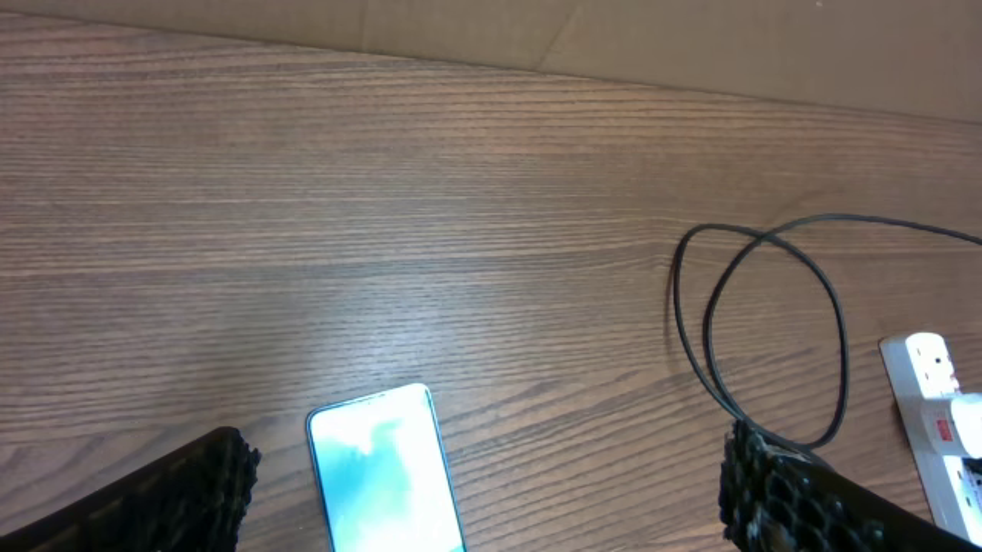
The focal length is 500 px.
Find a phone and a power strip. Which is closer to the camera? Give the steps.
Phone: pixel (376, 446), depth ≈ 30.0 cm
Power strip: pixel (915, 353), depth ≈ 45.7 cm
Depths: 30.0 < 45.7
Closer: phone
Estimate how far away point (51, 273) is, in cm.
27.6
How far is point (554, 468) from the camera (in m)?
0.343
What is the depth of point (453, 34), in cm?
37.3
